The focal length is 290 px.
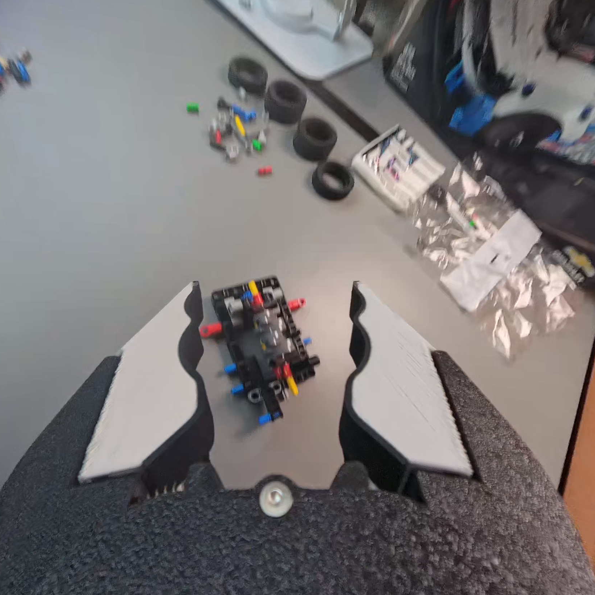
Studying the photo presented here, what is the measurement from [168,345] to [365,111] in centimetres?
41.1

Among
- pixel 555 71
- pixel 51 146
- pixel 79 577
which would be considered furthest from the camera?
pixel 555 71

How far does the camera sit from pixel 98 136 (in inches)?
9.69

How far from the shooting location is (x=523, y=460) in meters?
0.06

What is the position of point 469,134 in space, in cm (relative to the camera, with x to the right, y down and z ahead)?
(21.1, -20.1, 39.0)

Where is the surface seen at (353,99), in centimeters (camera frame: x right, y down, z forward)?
(6.8, -25.2, 39.2)

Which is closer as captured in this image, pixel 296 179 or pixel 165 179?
pixel 165 179

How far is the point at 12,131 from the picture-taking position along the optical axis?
0.22 meters

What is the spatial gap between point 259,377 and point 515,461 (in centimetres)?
15.3

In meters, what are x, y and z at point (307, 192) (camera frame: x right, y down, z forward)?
(0.008, -0.105, 0.303)

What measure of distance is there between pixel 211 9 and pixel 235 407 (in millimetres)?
464

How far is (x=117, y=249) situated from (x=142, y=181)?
68 mm

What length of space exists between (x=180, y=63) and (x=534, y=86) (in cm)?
36.8

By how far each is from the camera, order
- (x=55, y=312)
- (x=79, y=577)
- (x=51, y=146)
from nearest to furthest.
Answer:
(x=79, y=577) → (x=55, y=312) → (x=51, y=146)

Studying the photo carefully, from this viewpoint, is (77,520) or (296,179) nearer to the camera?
(77,520)

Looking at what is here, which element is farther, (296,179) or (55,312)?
(296,179)

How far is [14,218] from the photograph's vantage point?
0.20m

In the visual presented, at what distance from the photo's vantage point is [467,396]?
7.8cm

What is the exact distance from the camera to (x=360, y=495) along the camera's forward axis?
5.1cm

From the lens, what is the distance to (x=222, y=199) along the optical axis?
0.867ft

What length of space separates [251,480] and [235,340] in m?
0.10

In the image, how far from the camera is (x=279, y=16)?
1.291ft

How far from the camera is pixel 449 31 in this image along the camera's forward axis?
35.9cm
